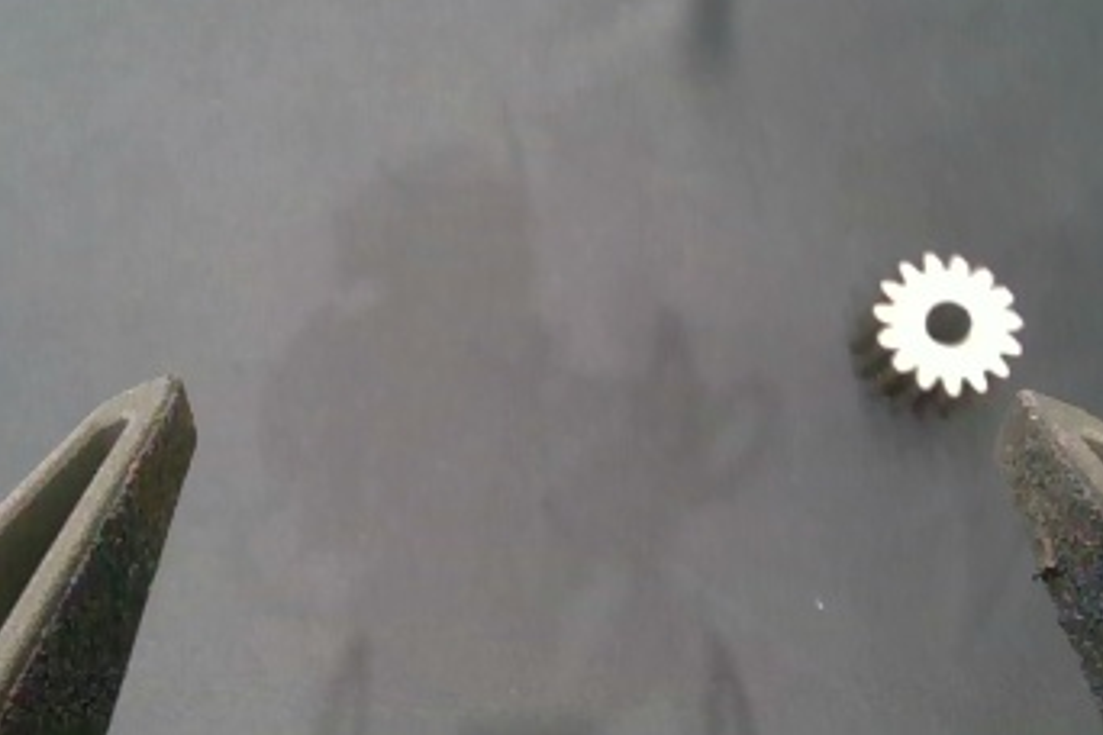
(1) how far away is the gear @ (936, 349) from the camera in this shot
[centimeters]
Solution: 30.1 centimeters
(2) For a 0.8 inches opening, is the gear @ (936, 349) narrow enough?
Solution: no
